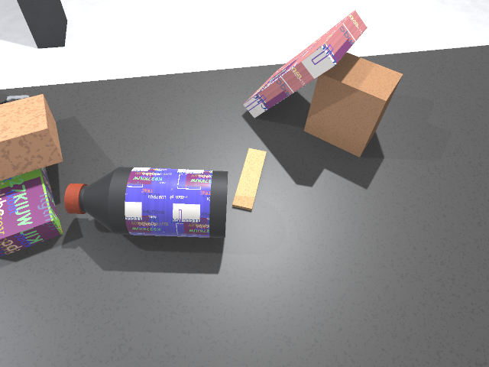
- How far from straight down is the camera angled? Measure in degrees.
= 37
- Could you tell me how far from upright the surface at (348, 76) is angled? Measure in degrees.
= 90
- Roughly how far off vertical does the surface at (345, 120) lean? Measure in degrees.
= 0
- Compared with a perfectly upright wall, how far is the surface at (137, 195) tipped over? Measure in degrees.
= 65
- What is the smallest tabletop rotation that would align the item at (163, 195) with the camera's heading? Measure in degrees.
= 86
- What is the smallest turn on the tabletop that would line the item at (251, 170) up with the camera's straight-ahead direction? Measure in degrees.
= 8
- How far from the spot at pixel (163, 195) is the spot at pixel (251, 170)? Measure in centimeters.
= 13
